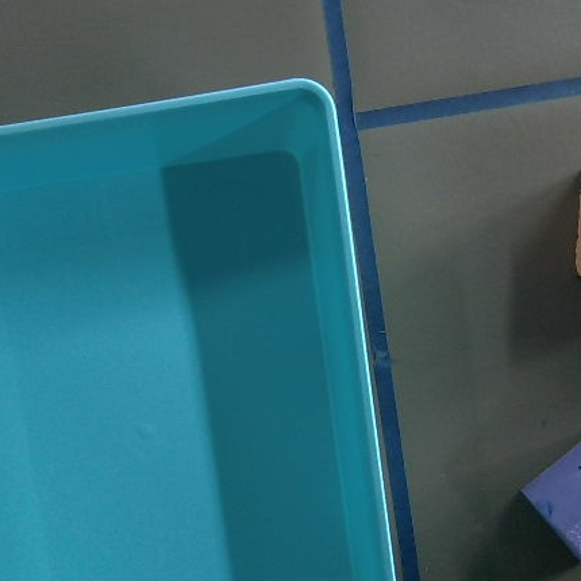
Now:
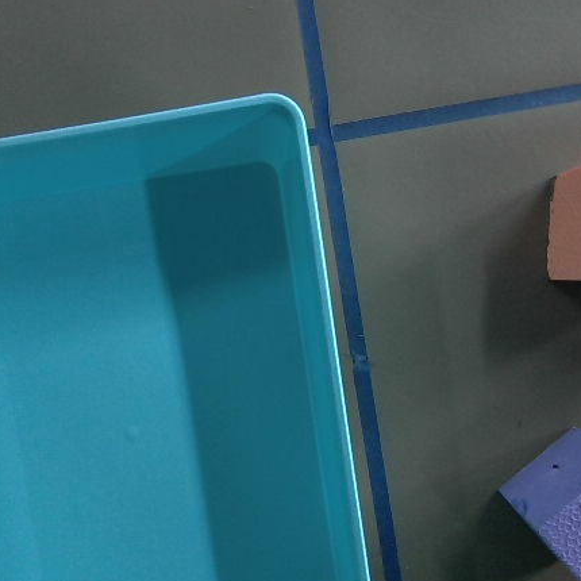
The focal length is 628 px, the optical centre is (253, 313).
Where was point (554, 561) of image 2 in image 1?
[577, 563]
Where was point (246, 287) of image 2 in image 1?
[264, 279]
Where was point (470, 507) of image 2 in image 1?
[492, 508]
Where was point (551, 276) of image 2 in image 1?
[580, 272]
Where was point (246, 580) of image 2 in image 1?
[261, 580]
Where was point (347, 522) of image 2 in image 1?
[372, 525]
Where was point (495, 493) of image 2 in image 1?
[517, 494]
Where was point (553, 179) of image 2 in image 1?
out of view
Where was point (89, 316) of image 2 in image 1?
[103, 308]
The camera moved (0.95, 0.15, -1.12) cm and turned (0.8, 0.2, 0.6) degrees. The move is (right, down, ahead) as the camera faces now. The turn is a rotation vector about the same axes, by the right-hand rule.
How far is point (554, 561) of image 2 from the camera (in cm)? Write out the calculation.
In image 1: (577, 563)
Lens distortion: small
Corrected for the turn = (577, 563) rotated by (-0.8, -0.2, -0.6) degrees = (579, 569)
Disparity in x = 579 - 554 = 25 px
Pixels from centre = 579 - 253 = 326 px
Depth = (focal length * move right - pixels from centre * move ahead) / disparity = (628 * 0.95 - 326 * (-1.12)) / 25 = (596.6 - (-365.12)) / 25 = 961.72 / 25 = 38.5 cm
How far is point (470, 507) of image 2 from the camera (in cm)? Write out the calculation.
In image 1: (492, 508)
Lens distortion: small
Corrected for the turn = (492, 508) rotated by (-0.8, -0.2, -0.6) degrees = (493, 515)
Disparity in x = 493 - 470 = 23 px
Pixels from centre = 493 - 253 = 240 px
Depth = (focal length * move right - pixels from centre * move ahead) / disparity = (628 * 0.95 - 240 * (-1.12)) / 23 = (596.6 - (-268.8)) / 23 = 865.4 / 23 = 37.6 cm
